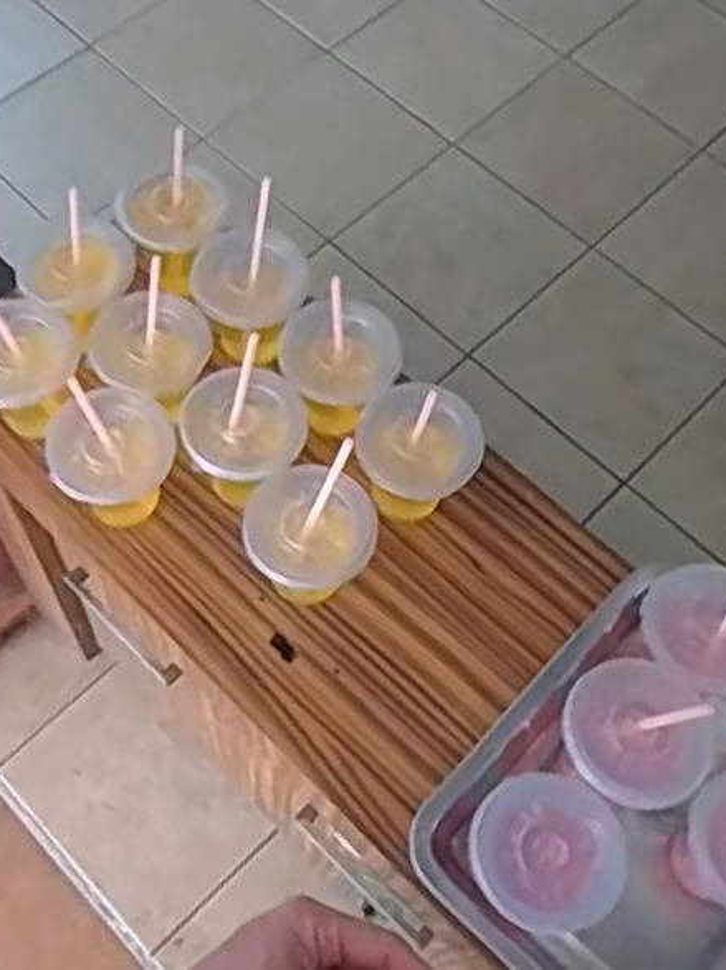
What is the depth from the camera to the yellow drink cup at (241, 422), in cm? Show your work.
Edges: (193, 467), (290, 383)
Physical size parallel to the image plane ≈ 9.4 cm
Apparent size = √((290 - 193)² + (467 - 383)²) = 128 px
Focal length ≈ 1070 px
Depth = focal length × physical size / apparent size = 1070 × 9.4 / 128 = 78.6 cm
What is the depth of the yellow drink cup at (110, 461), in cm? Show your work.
Edges: (146, 395), (99, 521)
Physical size parallel to the image plane ≈ 10.1 cm
Apparent size = √((146 - 99)² + (521 - 395)²) = 134 px
Depth = focal length × physical size / apparent size = 1070 × 10.1 / 134 = 80.6 cm
